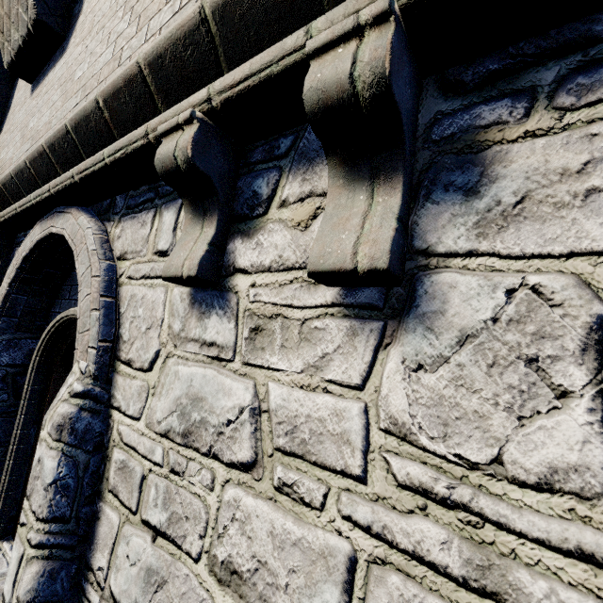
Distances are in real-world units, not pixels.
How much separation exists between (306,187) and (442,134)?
0.59m

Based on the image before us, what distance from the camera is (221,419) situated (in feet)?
4.79

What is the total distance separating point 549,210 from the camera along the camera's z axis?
0.88 m

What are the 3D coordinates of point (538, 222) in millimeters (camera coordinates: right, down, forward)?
(695, -231, 885)

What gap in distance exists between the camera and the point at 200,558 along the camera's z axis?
4.51ft

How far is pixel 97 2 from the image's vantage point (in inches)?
115

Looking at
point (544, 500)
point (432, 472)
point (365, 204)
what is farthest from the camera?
point (365, 204)

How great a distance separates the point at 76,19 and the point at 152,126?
118 inches

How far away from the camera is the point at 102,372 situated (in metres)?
2.10

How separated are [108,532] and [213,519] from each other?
97cm

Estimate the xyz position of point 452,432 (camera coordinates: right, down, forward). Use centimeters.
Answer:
(46, 40, 91)

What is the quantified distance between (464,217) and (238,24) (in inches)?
53.6

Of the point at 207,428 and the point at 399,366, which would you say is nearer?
the point at 399,366

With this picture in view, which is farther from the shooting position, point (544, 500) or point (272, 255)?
point (272, 255)

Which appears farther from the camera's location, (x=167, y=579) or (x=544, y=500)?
(x=167, y=579)

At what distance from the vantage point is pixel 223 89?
1439mm

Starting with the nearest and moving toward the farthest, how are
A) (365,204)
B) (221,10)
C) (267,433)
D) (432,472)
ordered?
(432,472), (365,204), (267,433), (221,10)

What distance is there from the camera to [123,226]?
2506 mm

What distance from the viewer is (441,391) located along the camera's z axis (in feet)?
3.10

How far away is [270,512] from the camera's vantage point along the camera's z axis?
47.7 inches

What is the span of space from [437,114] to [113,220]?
8.68 ft

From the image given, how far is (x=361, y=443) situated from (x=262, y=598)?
2.45 feet

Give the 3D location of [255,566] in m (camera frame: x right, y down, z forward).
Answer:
(-0.18, 1.06, 1.20)
